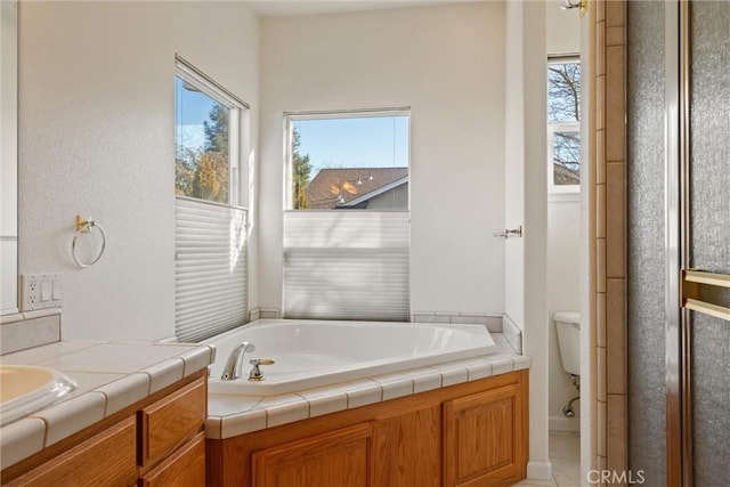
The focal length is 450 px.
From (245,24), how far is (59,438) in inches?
117

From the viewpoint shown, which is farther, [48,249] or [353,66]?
[353,66]

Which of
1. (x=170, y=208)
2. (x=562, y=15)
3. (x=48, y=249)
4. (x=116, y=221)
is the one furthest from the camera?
(x=562, y=15)

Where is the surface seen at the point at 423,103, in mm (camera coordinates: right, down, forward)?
(410, -980, 3148)

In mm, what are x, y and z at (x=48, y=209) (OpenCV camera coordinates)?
(-1066, -115, 1519)

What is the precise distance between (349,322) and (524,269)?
1.31 m

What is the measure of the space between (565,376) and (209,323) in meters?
2.30

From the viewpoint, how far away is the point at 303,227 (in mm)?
3295

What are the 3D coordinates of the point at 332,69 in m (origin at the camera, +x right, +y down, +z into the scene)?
(-0.24, -1.26, 3.26)

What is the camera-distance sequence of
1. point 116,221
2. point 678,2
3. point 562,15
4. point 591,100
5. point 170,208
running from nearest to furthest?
point 678,2
point 591,100
point 116,221
point 170,208
point 562,15

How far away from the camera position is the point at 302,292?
130 inches

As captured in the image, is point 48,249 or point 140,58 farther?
point 140,58

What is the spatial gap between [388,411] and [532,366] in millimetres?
979

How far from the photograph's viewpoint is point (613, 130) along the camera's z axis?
1.19 m

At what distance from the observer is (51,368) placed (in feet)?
3.45

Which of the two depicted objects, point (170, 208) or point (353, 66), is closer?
point (170, 208)

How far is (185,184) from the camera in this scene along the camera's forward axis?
2.45 metres

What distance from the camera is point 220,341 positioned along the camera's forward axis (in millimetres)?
2510

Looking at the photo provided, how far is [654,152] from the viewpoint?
1.05 meters

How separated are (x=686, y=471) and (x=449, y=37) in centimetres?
290

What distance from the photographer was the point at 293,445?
1.51 meters

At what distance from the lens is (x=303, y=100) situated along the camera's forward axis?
3.29 meters

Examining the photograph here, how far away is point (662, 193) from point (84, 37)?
6.41 feet
